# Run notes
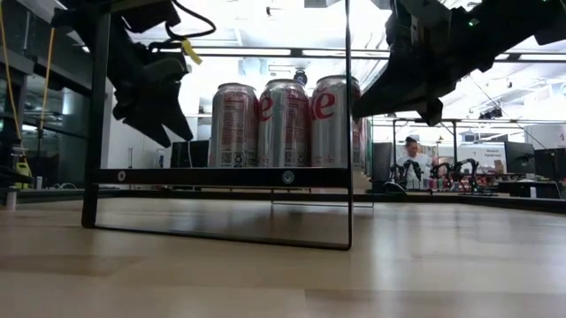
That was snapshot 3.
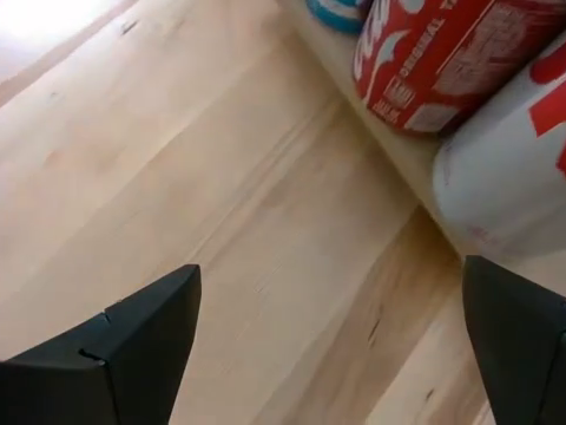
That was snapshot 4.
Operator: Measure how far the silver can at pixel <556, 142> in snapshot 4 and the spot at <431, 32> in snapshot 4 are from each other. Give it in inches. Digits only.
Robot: 2.1
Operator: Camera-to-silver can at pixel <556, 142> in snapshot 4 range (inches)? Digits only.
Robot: 4.3
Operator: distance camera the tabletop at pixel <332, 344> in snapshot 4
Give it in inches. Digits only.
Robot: 8.0
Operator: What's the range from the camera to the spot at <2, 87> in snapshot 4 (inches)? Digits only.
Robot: 8.9
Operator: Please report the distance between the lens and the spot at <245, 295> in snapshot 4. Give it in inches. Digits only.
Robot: 8.1
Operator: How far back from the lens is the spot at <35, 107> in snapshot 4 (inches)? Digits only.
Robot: 8.8
